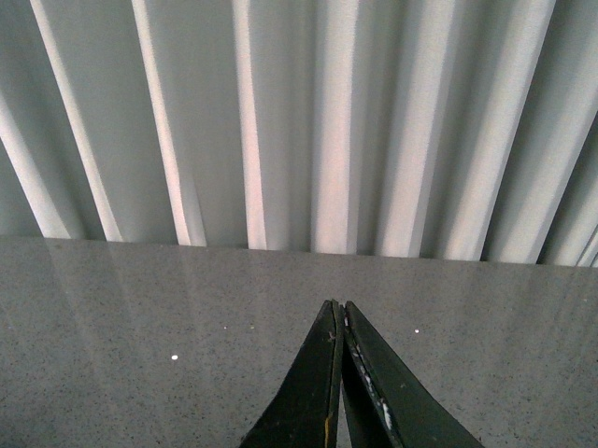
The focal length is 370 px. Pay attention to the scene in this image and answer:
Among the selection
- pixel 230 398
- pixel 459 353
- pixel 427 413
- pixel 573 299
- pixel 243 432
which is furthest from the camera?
pixel 573 299

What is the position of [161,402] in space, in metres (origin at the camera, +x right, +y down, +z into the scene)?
(-0.142, 0.180, 0.380)

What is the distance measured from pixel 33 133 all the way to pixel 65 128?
0.045 meters

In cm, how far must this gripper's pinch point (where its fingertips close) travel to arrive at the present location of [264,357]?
36.1

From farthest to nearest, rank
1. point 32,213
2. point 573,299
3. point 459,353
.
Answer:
point 32,213
point 573,299
point 459,353

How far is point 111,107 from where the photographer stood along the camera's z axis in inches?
21.46

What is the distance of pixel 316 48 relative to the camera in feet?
1.634

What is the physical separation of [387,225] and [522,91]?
26.2 cm

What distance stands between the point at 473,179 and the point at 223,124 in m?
0.382

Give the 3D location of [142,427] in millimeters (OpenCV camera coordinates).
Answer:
(-152, 194, 357)

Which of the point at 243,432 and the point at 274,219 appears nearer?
the point at 243,432

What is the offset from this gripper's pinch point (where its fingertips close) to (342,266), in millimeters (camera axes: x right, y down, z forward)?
(61, 38, 496)

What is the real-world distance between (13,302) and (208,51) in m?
0.448

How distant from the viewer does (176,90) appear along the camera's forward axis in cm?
51.0

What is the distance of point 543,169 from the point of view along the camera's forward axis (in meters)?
0.523

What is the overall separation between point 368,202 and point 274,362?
310 millimetres

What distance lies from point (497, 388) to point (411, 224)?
26.7 centimetres

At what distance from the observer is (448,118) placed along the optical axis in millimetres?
525

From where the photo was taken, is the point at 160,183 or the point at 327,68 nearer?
the point at 327,68

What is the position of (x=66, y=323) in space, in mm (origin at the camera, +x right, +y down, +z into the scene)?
(-306, 125, 485)

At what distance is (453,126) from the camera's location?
544 millimetres

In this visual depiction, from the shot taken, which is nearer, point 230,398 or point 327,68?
point 230,398

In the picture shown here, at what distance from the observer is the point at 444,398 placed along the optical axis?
15.22 inches

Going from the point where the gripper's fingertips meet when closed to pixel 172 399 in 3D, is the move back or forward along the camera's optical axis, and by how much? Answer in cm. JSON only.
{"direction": "forward", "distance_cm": 28.4}

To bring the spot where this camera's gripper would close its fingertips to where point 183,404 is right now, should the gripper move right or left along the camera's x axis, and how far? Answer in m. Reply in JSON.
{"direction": "left", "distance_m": 0.127}

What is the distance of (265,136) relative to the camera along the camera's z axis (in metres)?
0.536

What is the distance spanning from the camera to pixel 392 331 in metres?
0.470
